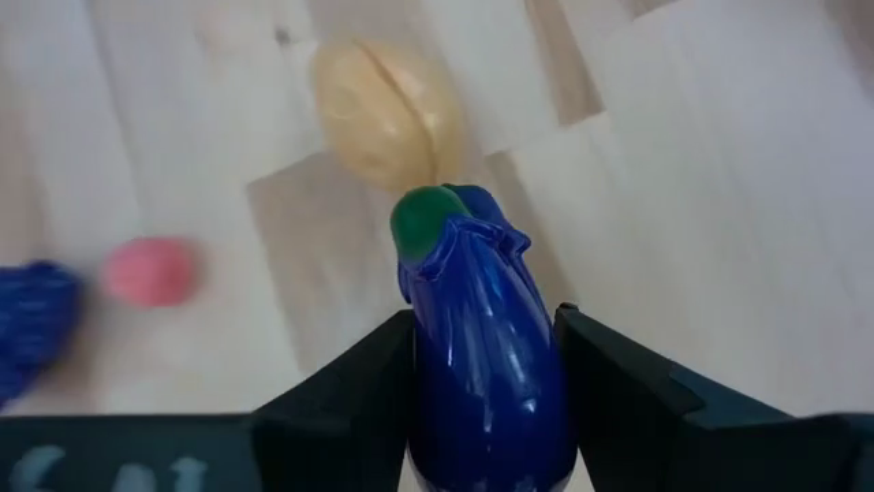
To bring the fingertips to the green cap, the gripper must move 1.3 centimetres to the left, 3.1 centimetres up and 0.0 centimetres back.
